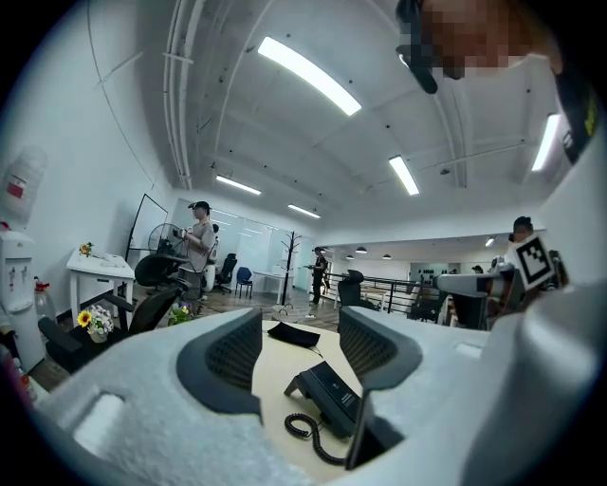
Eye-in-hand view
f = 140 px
what is distance between the spot at (339,362) and the spot at (230,168)
Report lengths in meters. Format: JSON
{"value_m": 4.6}
Which of these two is further from the camera: the spot at (233,246), the spot at (372,164)? Format: JSON
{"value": "spot at (233,246)"}
Looking at this photo, is the spot at (230,168) farther from the camera than the spot at (314,185)? Format: JSON
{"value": false}
Depth of the spot at (374,242) from the viewer? Report lengths in meters. Format: JSON
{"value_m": 4.2}
Tell me the distance from the viewpoint to the spot at (339,362). Report lengths in meters. Format: JSON
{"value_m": 0.5}
Estimate the true distance between the spot at (374,242) and the spot at (372,164). Report lengths in meters. Format: JSON
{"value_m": 2.3}
